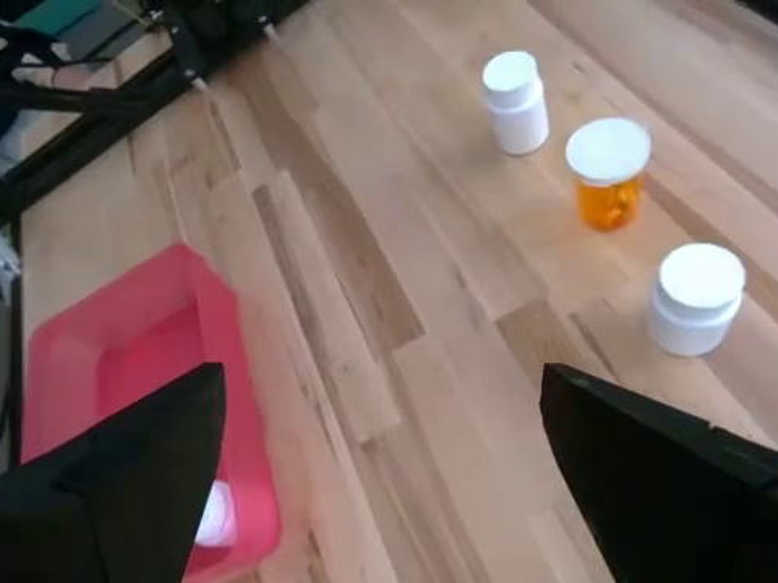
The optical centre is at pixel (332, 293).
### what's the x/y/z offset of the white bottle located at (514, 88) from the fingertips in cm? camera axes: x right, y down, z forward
(10.6, -15.6, 24.4)

